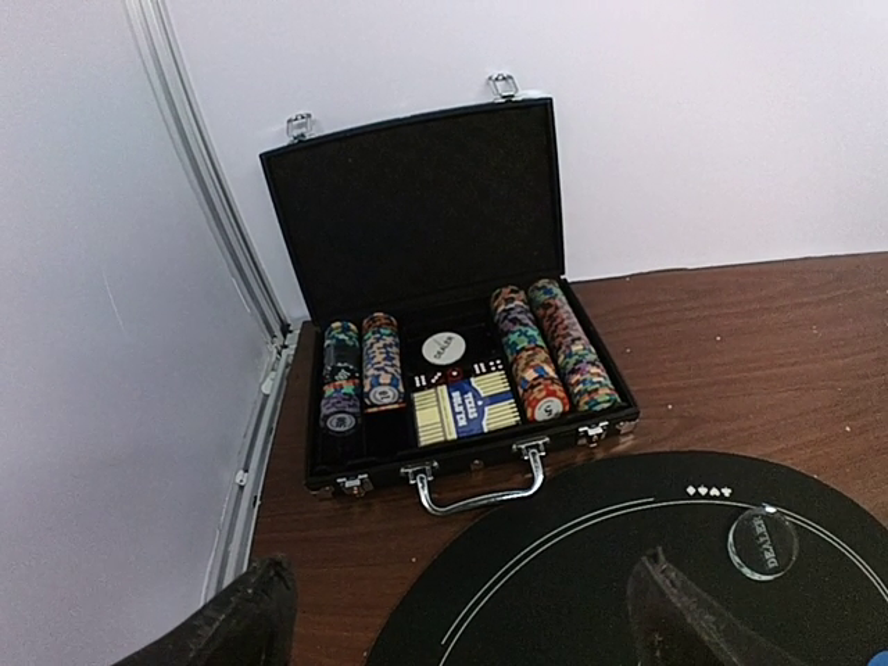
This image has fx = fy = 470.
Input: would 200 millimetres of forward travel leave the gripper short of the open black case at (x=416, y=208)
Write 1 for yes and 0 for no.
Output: 1
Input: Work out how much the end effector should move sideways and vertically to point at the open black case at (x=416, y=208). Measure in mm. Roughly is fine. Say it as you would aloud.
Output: Left fifty millimetres, up nineteen millimetres
